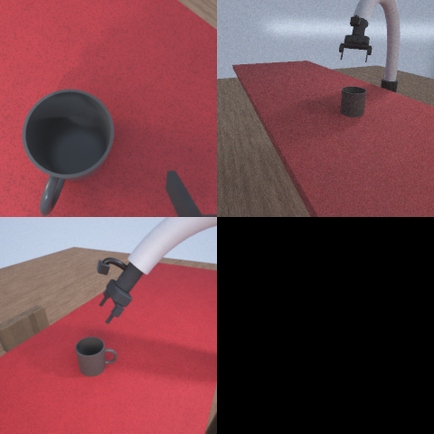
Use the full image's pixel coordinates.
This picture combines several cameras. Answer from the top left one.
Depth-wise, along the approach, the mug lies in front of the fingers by 17cm.
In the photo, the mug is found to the left of the gripper.
